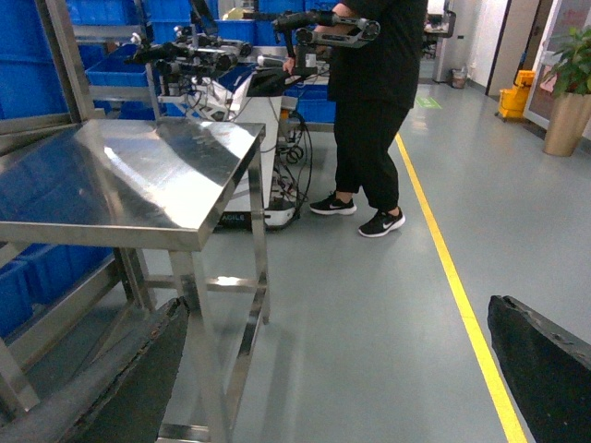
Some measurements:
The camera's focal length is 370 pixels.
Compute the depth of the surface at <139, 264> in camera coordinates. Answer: 1.38m.
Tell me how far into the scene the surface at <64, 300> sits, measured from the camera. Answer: 1.15m.
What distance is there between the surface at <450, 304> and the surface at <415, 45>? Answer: 1.09m.
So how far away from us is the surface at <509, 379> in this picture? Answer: 0.09m.
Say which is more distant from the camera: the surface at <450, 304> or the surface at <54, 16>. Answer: The surface at <450, 304>.
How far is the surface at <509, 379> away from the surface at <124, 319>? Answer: 1.56m.
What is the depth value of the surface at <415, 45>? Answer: 1.51m.
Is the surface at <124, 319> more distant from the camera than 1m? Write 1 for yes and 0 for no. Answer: 1
